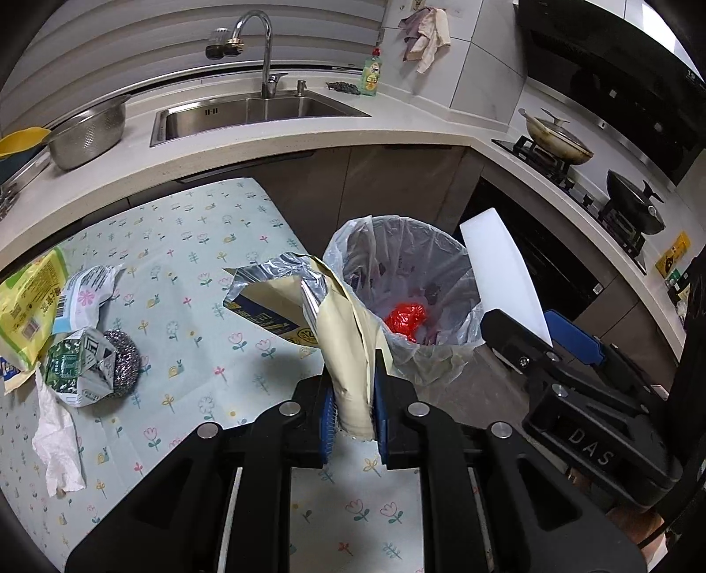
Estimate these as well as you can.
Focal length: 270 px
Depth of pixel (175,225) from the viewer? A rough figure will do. 35 centimetres.
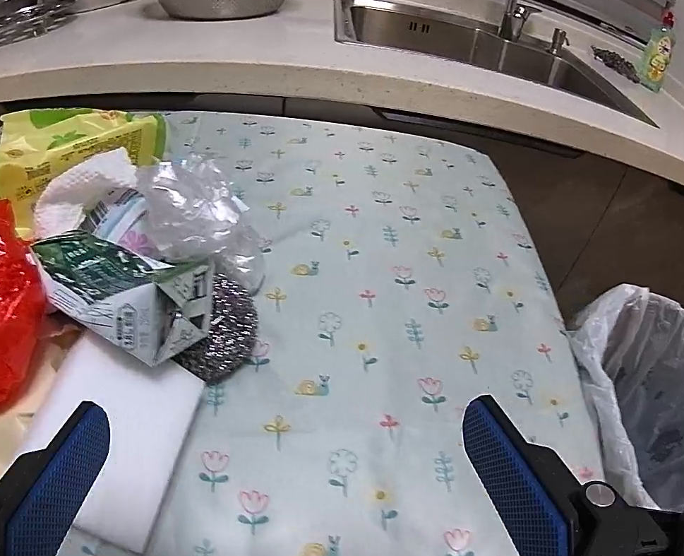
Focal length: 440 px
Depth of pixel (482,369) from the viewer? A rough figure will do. 28 centimetres.
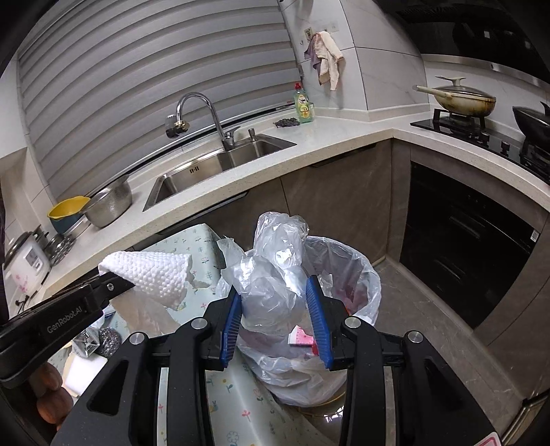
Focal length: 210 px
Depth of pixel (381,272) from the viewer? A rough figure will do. 111 centimetres.
